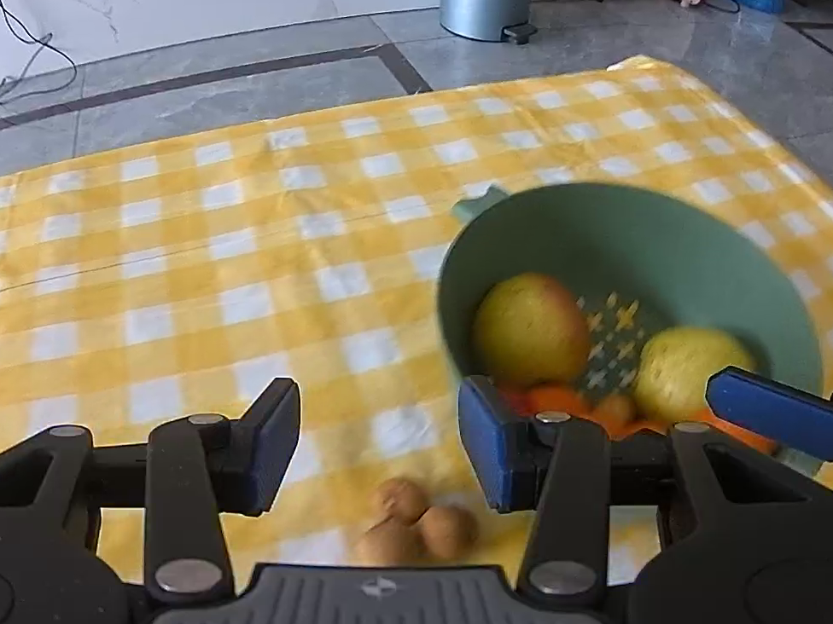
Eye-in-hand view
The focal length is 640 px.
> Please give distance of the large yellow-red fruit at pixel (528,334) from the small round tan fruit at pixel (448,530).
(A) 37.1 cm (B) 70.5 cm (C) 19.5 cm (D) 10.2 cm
(D)
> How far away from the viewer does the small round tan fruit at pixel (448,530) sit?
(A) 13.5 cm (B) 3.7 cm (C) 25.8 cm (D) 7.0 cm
(C)
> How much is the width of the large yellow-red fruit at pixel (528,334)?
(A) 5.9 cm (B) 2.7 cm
(A)
